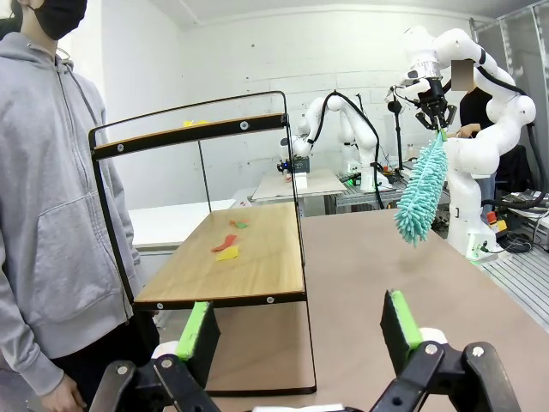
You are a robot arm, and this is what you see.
1. Please report the distance between the lens and pixel <403, 184>. Use meters. Tell me briefly.
Roughly 2.1 meters from the viewpoint.
2. Give the depth of pixel <407, 130> relative to the camera. Use meters. Tell me briefly.
About 3.4 meters.
3. Tell me how much more distant pixel <435, 12> is than pixel <47, 45>. Use meters. Tell me briefly.
2.6 meters.
4. Tell me how far into the scene pixel <262, 267> sits, measured from the camera. Use meters. Tell me briefly.
Roughly 0.4 meters from the viewpoint.
5. Give me the depth of pixel <311, 280>. Use meters. Tell me briefly.
0.7 meters.
